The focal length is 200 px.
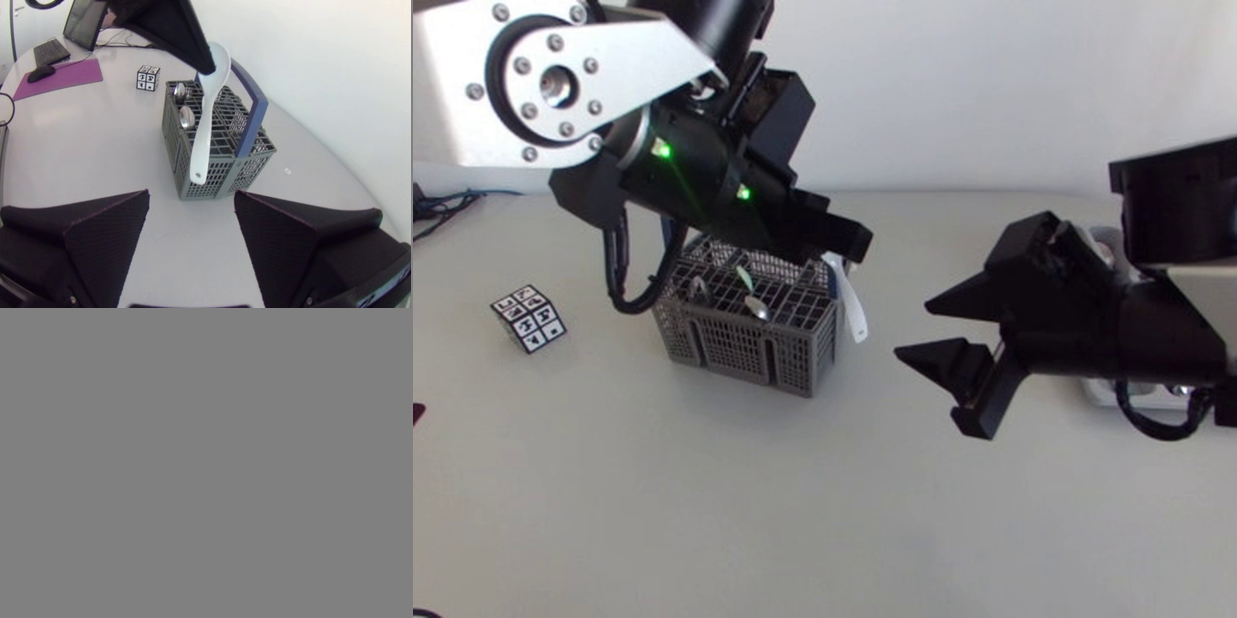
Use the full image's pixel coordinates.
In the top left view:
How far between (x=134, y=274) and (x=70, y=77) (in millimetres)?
659

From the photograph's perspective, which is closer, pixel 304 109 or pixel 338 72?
pixel 338 72

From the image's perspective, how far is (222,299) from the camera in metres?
0.229

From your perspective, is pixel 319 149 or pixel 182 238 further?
pixel 319 149

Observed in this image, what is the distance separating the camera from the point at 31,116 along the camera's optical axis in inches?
14.41

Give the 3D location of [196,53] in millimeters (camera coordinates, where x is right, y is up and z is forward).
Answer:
(-6, 70, 123)

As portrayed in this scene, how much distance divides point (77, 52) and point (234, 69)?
89.0 cm

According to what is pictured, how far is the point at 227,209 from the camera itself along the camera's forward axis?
1.131 ft

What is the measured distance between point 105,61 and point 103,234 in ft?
2.694

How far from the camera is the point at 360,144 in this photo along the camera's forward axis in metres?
0.501

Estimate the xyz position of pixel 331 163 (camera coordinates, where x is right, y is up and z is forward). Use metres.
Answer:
(0.406, -0.036, 0.537)

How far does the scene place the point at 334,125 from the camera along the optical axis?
563 mm

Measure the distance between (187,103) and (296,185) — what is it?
317mm

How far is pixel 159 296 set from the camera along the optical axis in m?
0.213

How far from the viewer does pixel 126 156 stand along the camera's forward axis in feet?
1.225

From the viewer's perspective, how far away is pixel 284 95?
0.686 metres

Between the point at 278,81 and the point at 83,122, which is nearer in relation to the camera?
the point at 83,122

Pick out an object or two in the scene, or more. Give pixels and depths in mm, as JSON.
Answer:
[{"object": "white spoon", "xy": [206, 112], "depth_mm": 143}, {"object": "basket", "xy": [215, 175], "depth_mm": 297}]
